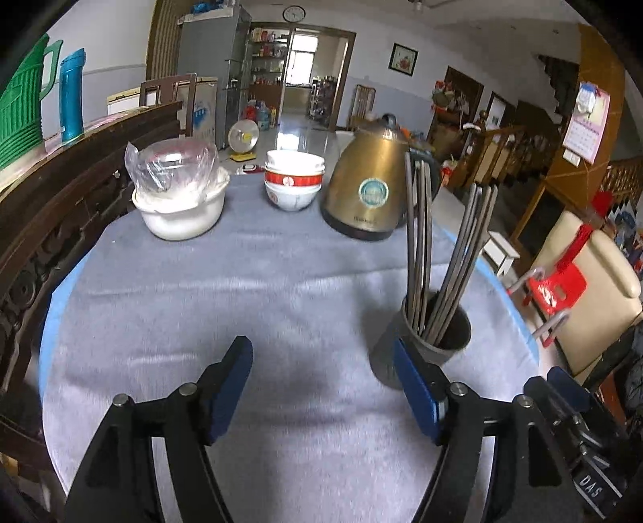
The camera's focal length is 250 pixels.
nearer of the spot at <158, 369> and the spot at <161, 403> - the spot at <161, 403>
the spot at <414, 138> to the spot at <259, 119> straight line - 2726 mm
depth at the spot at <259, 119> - 3296 mm
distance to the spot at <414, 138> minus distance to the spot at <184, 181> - 3449 mm
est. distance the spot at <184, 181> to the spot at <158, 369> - 260 mm
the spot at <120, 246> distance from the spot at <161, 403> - 424 mm
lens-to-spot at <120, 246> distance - 338 mm
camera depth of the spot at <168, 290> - 302 mm
